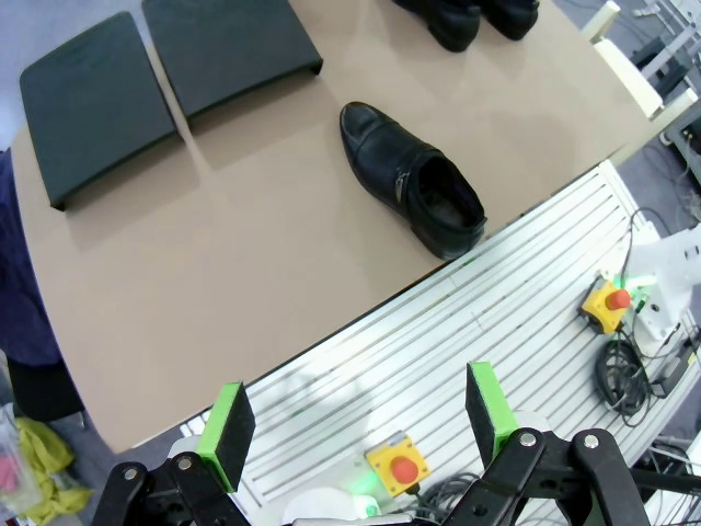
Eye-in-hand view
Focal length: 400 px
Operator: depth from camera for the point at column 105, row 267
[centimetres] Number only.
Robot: 48.8
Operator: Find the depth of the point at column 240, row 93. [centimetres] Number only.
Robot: 50.2
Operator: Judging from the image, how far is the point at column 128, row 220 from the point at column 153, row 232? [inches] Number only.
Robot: 1.9
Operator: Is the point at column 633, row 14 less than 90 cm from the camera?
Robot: no
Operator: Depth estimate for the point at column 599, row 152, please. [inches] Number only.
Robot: 24.9
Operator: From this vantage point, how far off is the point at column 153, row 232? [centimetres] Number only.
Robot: 50.7
